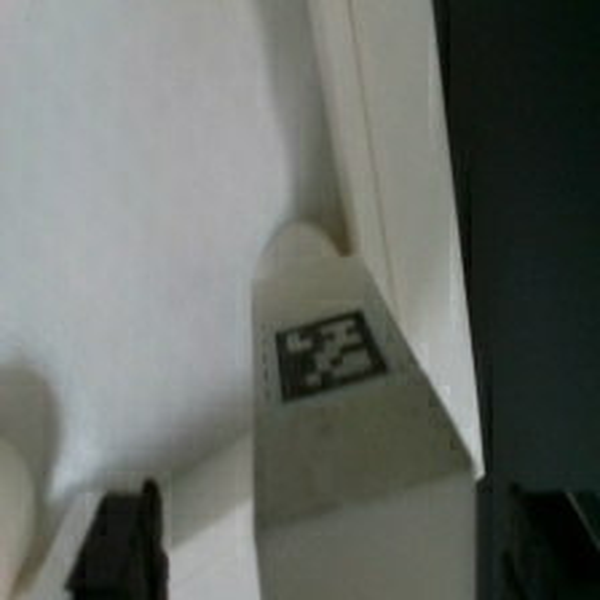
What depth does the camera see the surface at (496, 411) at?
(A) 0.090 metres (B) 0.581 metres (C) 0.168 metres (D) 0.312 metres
C
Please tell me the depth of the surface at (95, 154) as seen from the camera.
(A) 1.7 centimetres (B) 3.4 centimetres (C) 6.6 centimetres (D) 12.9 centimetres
D
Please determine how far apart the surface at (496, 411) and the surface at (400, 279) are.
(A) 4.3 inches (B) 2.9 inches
B
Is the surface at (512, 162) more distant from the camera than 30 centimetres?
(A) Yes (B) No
B
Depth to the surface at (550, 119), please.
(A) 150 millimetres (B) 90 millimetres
A
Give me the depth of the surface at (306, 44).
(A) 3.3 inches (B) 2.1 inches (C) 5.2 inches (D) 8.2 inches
C
